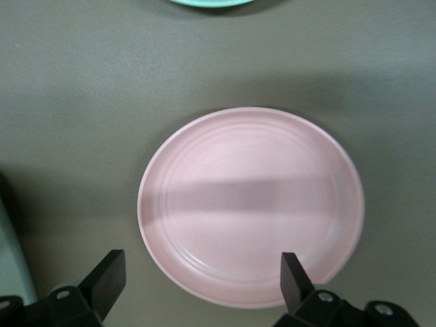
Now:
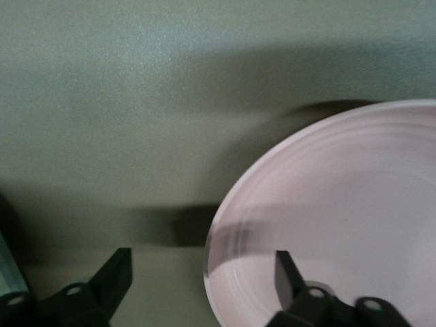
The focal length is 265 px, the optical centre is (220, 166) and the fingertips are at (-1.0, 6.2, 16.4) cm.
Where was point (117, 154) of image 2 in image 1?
[83, 144]
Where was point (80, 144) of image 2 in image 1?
[58, 138]
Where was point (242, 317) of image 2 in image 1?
[169, 256]
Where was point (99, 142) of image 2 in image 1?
[71, 136]
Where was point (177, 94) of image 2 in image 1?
[120, 105]
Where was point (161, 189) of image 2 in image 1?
[113, 168]
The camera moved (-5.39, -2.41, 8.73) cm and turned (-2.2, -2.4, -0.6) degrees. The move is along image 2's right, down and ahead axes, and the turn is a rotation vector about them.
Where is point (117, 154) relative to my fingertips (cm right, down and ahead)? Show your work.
Match in image 1: (83, 144)
Lens distortion: small
Corrected for the turn = (83, 144) rotated by (2.2, 2.4, 0.6) degrees = (97, 133)
Parallax in y = 133 - 154 = -21 px
Pixels from centre = 133 - 166 = -33 px
Depth = (focal length * move down - pixels from centre * move ahead) / parallax = (265 * (-2.41) - (-33) * 8.73) / (-21) = (-638.65 - (-288.09)) / (-21) = -350.56 / (-21) = 16.7 cm
Right of the camera = (x - centre x) * depth / focal length = (117 - 220) * 16.7 / 265 = -6.5 cm
Down from the camera = (y - centre y) * depth / focal length = (154 - 166) * 16.7 / 265 = -0.8 cm
From the fingertips = (right, down, depth) - fingertips = (-6.5, -0.8, 16.7) - (-1.0, 6.2, 16.4) = (-5.5, -7.0, 0.3) cm
Between the fingers? no
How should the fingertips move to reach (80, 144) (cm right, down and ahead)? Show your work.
Match in image 1: (58, 138)
Lens distortion: small, but the shift is too small to rely on once the turn is undone
Depth ≈ 16.1 cm
Right of the camera = (x - centre x) * depth / focal length = (80 - 220) * 16.1 / 265 = -8.5 cm
Down from the camera = (y - centre y) * depth / focal length = (144 - 166) * 16.1 / 265 = -1.3 cm
From the fingertips = (right, down, depth) - fingertips = (-8.5, -1.3, 16.1) - (-1.0, 6.2, 16.4) = (-7.5, -7.5, -0.3) cm
Between the fingers? no
